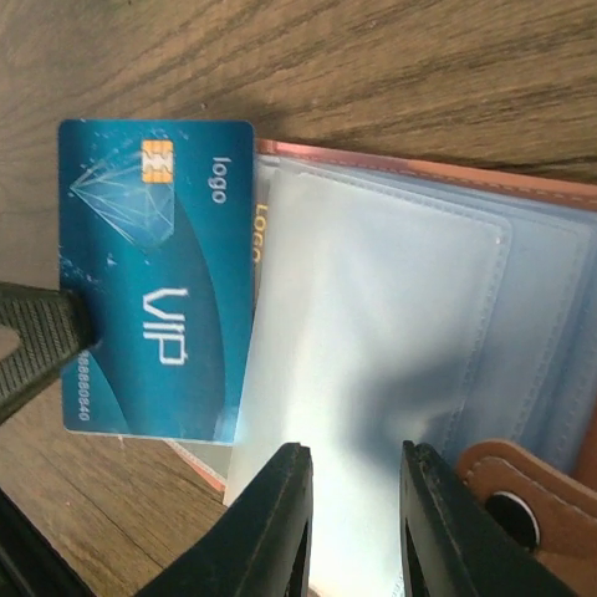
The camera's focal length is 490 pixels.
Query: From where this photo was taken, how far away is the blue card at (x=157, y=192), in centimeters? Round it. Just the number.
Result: 12
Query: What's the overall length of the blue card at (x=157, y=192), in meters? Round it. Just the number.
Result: 0.08
